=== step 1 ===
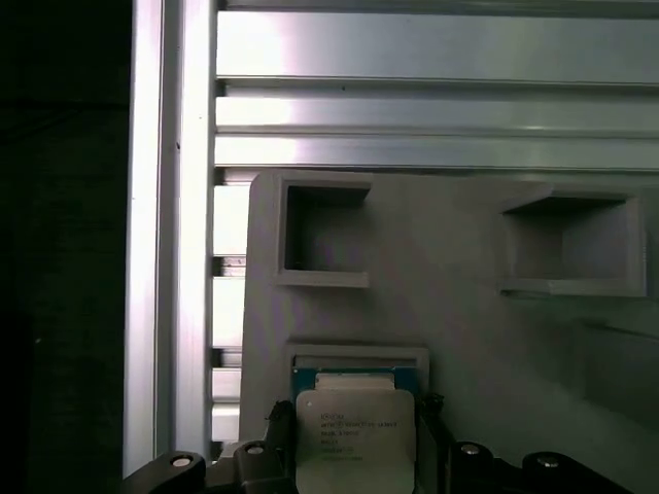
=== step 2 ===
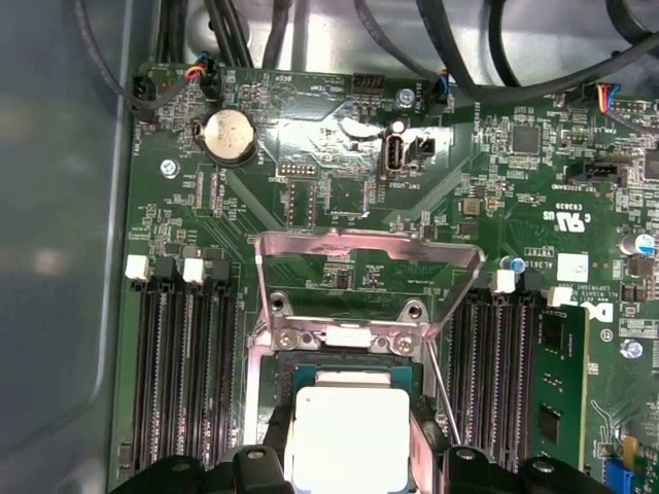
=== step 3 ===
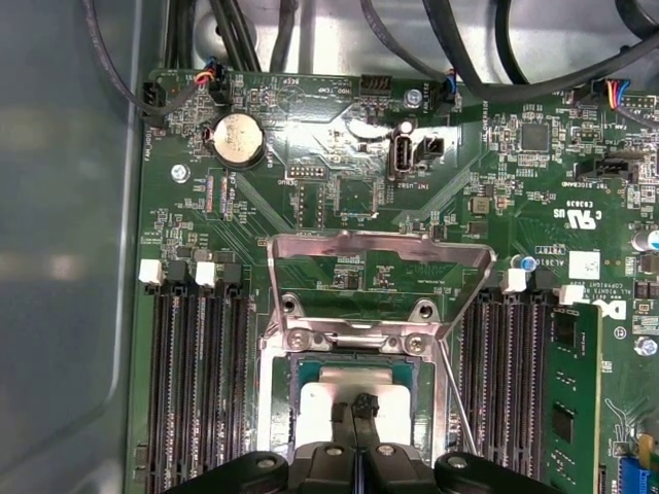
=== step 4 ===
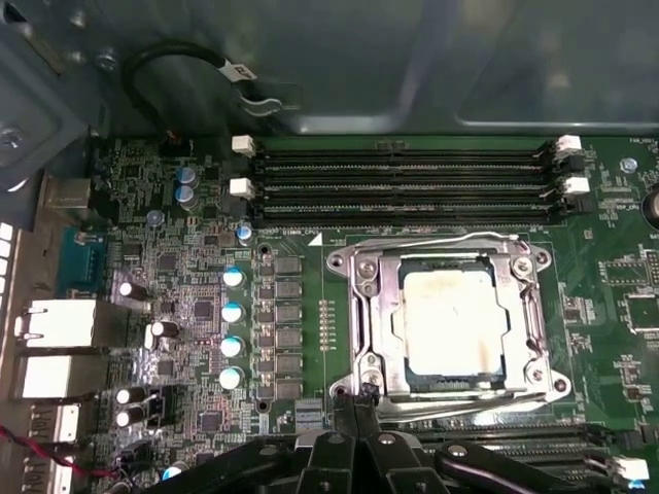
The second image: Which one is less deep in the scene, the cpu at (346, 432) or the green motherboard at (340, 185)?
cpu
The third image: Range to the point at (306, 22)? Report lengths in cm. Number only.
18.6
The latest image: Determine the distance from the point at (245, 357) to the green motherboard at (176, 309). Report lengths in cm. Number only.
3.7
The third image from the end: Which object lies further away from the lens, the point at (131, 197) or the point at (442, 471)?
point at (131, 197)
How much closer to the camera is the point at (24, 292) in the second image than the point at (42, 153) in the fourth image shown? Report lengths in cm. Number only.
2.2
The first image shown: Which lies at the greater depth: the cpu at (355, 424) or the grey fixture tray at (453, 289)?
grey fixture tray
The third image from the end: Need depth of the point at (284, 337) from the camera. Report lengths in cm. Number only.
16.0
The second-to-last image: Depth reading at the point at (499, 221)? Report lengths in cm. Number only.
17.0
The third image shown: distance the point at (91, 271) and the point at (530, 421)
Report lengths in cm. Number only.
17.7
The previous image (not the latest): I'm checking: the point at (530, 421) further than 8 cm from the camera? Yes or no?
yes
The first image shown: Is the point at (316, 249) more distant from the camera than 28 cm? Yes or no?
no
